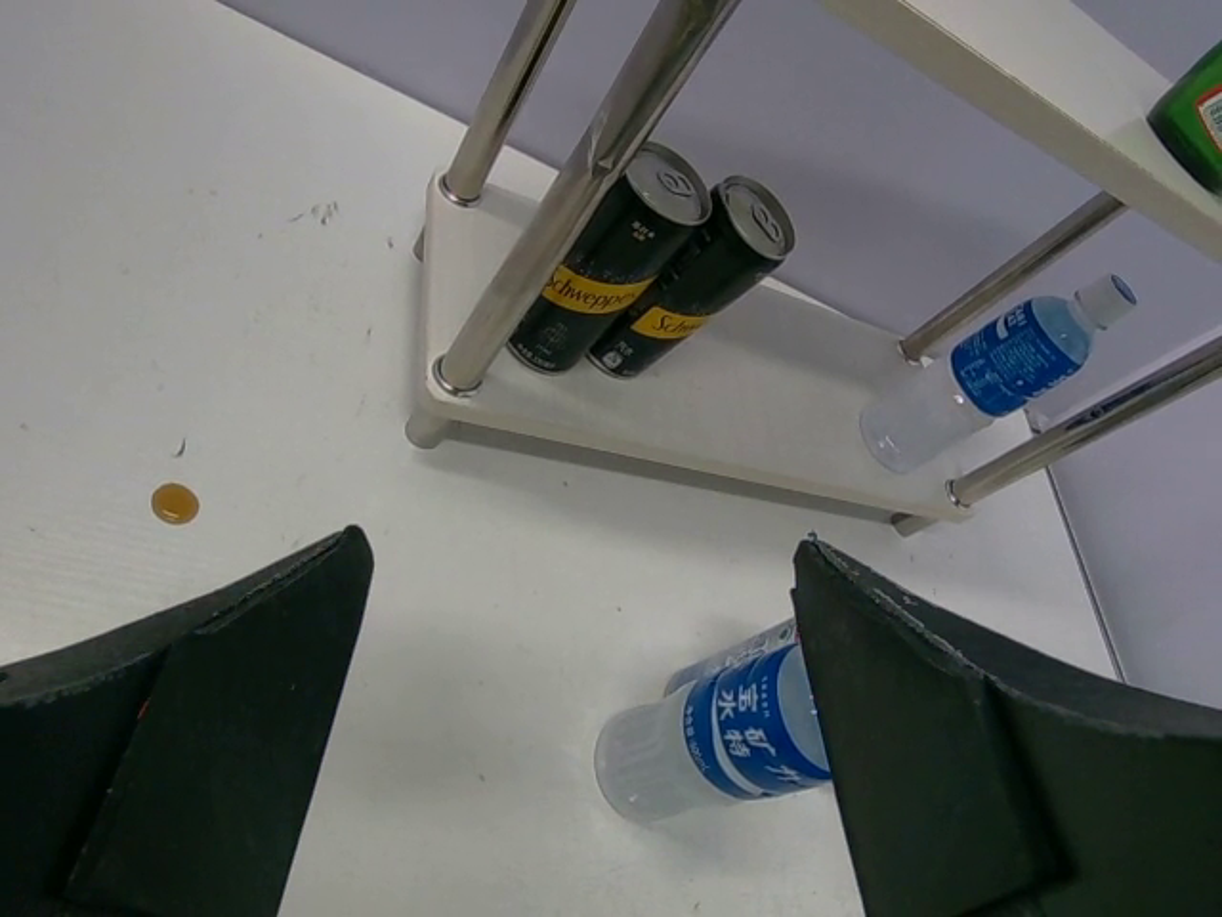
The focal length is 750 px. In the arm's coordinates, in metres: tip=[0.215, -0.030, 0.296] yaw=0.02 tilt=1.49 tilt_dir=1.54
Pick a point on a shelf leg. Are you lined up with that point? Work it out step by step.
Shelf leg: at (680, 27)
Where the gripper would land if lowered vertically: (295, 791)
Error right in the picture ≈ 0.028 m
Error up in the picture ≈ 0.221 m
Picture right, in the arm's axes = (cos(yaw), sin(yaw)) = (cos(0.02), sin(0.02)) = (1.000, 0.020)
Picture up, in the arm's axes = (-sin(yaw), cos(yaw)) = (-0.020, 1.000)
Move = error right · picture right + error up · picture up = 0.028 · (1.000, 0.020) + 0.221 · (-0.020, 1.000) = (0.024, 0.222) m
Target = tip + move = (0.215, -0.030) + (0.024, 0.222) = (0.239, 0.192) m
Length of the move = √(0.024² + 0.222²) = 0.223 m
Lined up (within 0.02 m)? 0.223 ≥ 0.02, so no
